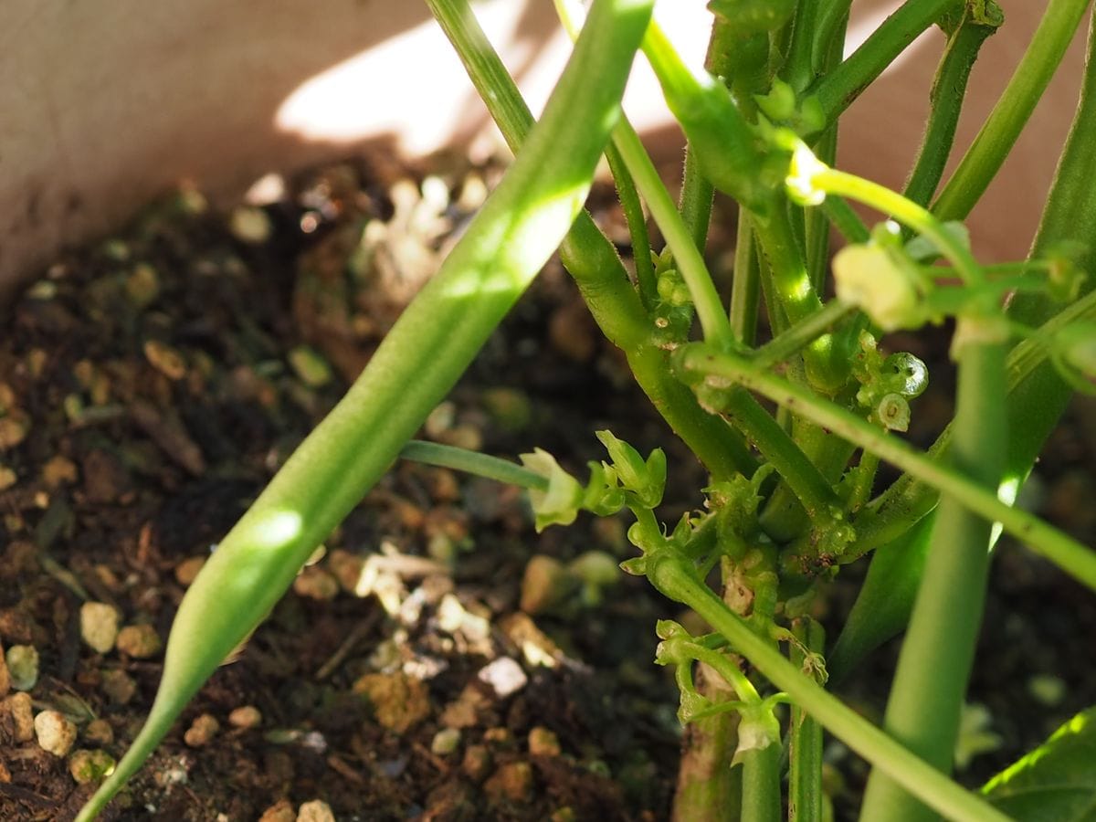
Could you estimate how far the thin stem seen at (674, 236) is from the camera? Tell me briefly.

6.8in or so.

Range to the point at (236, 155)? Tell me briefly.

12.4in.

Compute the depth of the thick green stem seen at (782, 455) in camera coordinates. Tell me briefly.

Close to 7.5in.

How much distance separates the camera from the small stone in soil seen at (395, 700)? Tell me briefly.

The camera is 9.9in from the small stone in soil seen at (395, 700).

